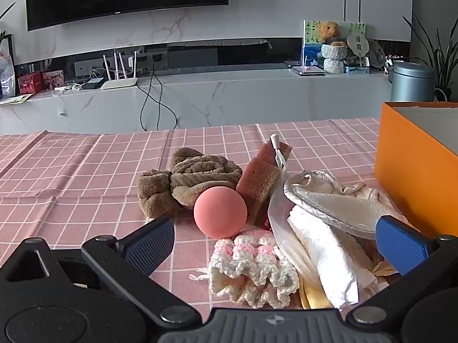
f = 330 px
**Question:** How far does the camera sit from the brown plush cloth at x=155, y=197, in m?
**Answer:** 0.353 m

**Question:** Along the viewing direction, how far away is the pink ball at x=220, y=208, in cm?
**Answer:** 30.5 cm

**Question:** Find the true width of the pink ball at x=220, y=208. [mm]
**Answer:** 52 mm

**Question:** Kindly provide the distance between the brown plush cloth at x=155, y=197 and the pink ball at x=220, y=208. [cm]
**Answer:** 9.8 cm

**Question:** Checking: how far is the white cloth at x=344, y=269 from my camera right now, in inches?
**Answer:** 8.8 in

